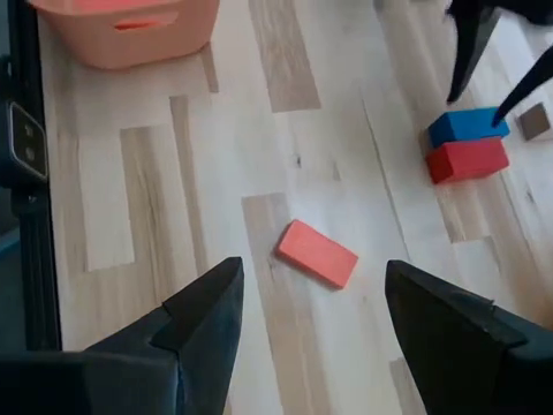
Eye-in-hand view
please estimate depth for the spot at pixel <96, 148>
Close to 29.9 centimeters.
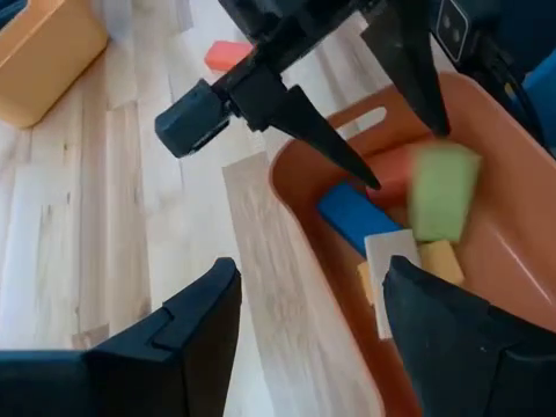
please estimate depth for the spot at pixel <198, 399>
Close to 6.7 centimeters.
